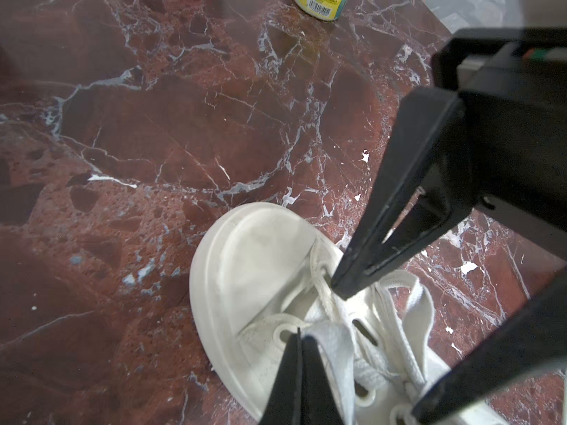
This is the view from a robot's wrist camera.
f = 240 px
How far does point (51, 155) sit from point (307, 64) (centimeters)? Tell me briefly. The distance of point (307, 64) from point (51, 155) is about 24.1 centimeters.
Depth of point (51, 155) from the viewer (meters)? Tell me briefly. From the viewpoint of this photo, point (51, 155) is 0.165 meters away.
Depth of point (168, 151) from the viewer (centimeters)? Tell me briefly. Seen from the camera, point (168, 151) lies at a depth of 18.9 centimeters.
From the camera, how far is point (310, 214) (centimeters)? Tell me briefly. The camera sees point (310, 214) at a depth of 20.8 centimeters.
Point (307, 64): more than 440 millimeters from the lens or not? nope
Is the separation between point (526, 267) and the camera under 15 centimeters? nope
